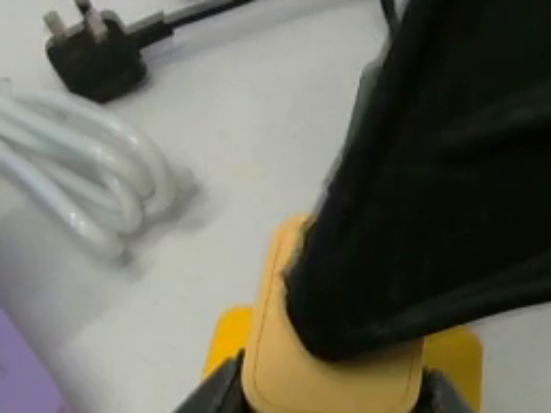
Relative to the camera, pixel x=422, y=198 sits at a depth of 4.3 inches.
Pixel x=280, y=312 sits 5.2 inches from the camera.
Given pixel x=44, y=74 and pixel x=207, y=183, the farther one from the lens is pixel x=44, y=74.
